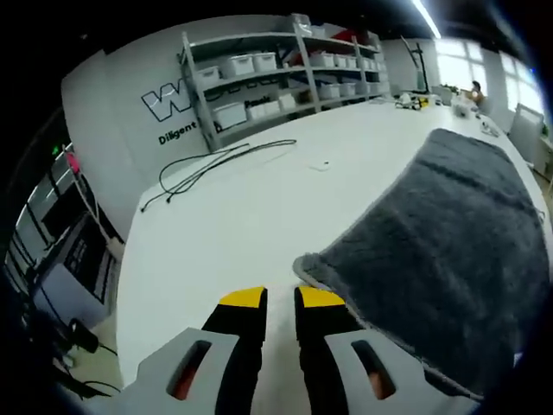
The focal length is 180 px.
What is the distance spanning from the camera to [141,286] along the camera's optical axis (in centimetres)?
21.2

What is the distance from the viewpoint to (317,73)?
2.81 m

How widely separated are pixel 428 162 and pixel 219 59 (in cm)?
269.0

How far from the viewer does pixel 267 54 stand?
1.61 m

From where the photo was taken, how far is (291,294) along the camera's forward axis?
0.17 metres

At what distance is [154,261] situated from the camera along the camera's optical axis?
25.8 cm

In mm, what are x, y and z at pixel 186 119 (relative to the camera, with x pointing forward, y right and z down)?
(1958, -1218, -1122)

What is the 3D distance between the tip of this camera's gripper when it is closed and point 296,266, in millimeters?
65

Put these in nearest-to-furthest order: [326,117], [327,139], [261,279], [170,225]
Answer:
[261,279] → [170,225] → [327,139] → [326,117]

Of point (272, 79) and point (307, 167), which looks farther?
point (272, 79)

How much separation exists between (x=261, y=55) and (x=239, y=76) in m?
0.41

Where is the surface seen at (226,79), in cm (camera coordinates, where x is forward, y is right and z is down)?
(167.7, -61.6, -146.6)

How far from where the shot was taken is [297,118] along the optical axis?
9.185 ft

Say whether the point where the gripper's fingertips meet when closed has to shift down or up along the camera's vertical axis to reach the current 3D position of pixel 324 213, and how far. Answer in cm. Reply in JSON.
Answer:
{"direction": "up", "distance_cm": 4.1}

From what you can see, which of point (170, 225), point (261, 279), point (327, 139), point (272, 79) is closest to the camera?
point (261, 279)

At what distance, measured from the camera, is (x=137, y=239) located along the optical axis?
336 mm

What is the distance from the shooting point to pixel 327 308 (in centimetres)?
7.8

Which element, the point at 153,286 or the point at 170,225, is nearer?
the point at 153,286

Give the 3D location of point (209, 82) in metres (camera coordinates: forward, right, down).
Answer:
(1.575, -0.780, -1.365)

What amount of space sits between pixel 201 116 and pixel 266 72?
96.0 cm

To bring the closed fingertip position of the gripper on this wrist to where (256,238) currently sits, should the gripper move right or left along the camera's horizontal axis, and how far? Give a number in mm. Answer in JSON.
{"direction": "left", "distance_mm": 31}

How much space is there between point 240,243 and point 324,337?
0.21 meters

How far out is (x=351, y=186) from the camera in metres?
0.29

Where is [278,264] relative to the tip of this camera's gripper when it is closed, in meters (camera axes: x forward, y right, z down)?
(0.079, 0.001, 0.016)

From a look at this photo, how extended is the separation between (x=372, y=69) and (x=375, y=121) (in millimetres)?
3723

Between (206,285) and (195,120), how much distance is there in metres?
2.43

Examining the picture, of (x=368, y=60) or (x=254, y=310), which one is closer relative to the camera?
(x=254, y=310)
